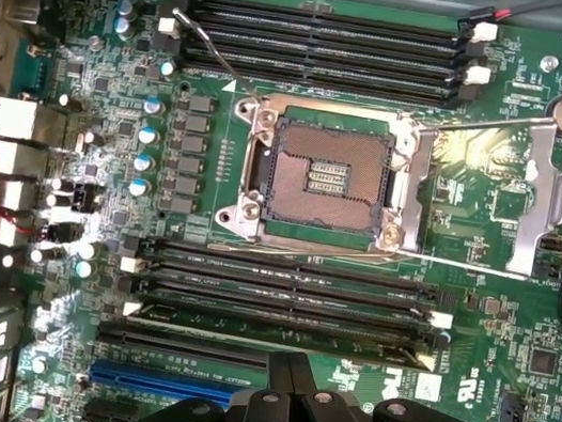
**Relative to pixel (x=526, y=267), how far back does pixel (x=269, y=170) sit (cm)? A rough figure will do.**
5

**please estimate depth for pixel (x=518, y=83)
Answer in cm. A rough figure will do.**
22

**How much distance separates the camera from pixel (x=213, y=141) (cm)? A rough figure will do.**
21

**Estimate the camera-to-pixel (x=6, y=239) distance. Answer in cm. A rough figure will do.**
20

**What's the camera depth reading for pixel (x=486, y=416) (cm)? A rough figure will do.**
22

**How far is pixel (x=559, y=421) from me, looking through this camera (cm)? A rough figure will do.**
22

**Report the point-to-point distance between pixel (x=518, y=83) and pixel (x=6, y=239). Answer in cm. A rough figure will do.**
27

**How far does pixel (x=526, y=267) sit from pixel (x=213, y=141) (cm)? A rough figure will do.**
15

